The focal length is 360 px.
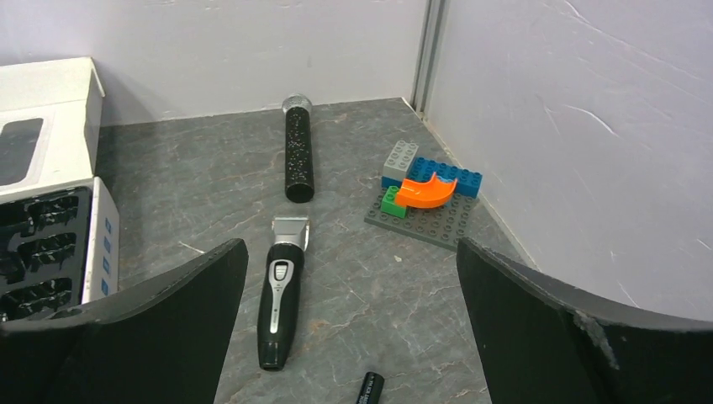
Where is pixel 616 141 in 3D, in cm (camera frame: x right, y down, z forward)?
(25.0, -5.9, 34.4)

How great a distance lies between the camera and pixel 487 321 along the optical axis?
0.116 meters

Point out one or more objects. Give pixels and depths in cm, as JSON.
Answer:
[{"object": "small black cylinder", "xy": [368, 388], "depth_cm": 31.2}, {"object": "black-and-silver hair clipper", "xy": [281, 295], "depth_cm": 34.6}, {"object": "long speckled black stick", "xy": [298, 151], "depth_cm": 51.9}]

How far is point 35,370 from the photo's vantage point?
0.174 ft

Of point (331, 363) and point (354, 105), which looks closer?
point (331, 363)

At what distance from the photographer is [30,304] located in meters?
0.325

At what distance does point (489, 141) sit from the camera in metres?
0.534

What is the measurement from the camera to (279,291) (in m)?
0.348

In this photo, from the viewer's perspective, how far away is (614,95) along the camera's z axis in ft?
1.114

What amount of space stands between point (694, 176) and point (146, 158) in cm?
64.4

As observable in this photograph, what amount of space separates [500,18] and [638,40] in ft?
0.653

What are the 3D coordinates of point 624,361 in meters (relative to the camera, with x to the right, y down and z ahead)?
(0.043, 0.025, 0.058)

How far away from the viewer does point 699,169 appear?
283 mm

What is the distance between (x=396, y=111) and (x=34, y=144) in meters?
0.543

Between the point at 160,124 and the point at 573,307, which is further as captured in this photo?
the point at 160,124

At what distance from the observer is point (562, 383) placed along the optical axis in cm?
7.5

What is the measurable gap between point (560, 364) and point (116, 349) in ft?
0.291

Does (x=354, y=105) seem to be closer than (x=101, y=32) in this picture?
No
